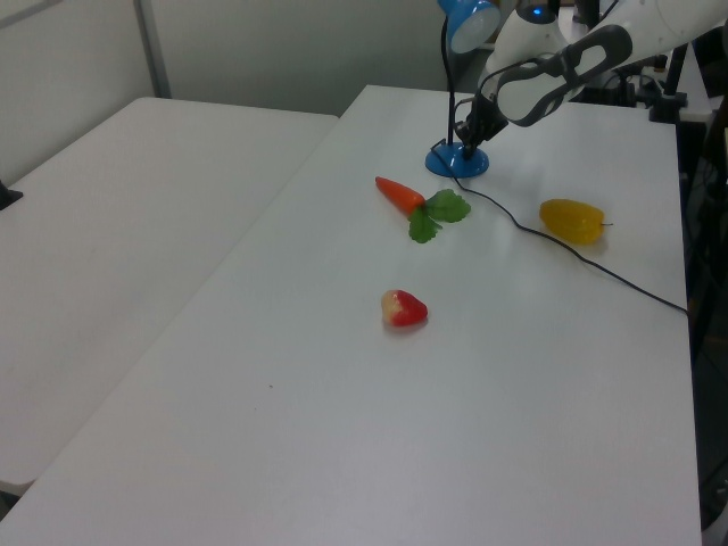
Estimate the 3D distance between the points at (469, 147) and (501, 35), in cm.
27.7
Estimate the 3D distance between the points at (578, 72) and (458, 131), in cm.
34.4
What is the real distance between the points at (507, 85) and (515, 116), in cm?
5.2
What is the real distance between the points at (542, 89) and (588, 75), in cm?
8.0
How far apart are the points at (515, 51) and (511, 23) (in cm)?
4.8
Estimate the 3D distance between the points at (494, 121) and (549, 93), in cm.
24.1
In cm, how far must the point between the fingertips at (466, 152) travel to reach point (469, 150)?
2.3
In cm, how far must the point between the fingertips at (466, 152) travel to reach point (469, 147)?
3.2
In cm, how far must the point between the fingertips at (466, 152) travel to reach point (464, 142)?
6.7
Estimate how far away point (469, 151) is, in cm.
146.1
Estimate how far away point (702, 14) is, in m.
0.945
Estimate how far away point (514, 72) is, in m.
1.152
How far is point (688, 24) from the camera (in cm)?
96.5
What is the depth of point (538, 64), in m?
1.163
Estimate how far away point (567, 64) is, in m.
1.073
